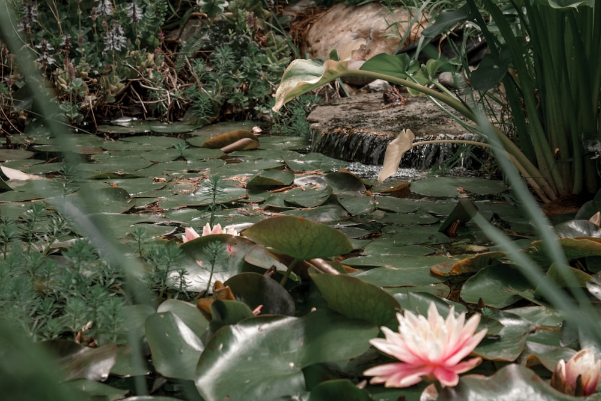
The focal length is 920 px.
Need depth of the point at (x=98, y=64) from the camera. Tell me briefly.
It's about 3.40 metres away.

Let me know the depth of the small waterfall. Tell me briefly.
About 2.49 metres.

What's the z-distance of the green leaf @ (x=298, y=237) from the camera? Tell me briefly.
The camera is 1.34 metres from the green leaf @ (x=298, y=237).

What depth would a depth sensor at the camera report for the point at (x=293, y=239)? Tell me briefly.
Depth: 1.35 metres.

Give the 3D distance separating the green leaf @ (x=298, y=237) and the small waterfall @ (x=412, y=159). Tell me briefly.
Approximately 1.19 metres.

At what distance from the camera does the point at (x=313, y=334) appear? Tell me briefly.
1.23 metres, roughly.

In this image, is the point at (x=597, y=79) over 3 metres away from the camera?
no

